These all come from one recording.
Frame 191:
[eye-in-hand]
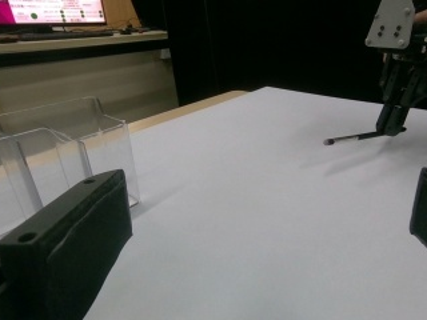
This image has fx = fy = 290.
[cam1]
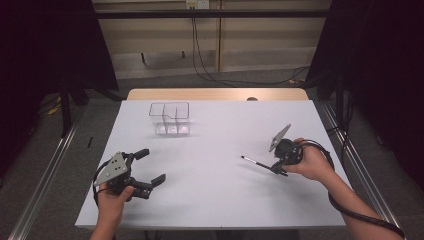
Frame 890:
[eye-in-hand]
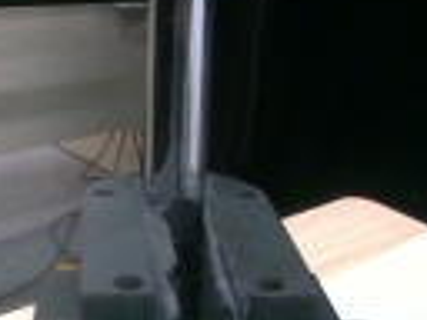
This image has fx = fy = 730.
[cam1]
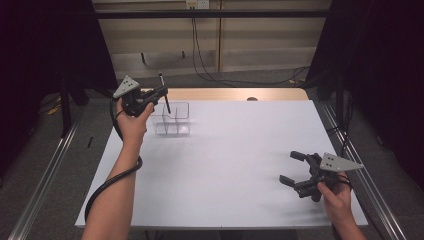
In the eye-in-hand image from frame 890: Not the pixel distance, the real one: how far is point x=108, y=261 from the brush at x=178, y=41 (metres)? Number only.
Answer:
0.031
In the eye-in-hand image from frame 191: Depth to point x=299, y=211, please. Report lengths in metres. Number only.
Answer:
0.280
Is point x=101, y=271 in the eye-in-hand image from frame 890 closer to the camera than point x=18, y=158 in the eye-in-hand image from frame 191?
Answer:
Yes.
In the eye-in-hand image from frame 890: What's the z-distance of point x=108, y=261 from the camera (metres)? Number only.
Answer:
0.085
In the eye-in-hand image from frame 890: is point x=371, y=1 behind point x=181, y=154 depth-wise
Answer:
Yes.
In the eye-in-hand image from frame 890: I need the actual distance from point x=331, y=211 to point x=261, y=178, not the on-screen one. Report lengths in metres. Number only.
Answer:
1.005
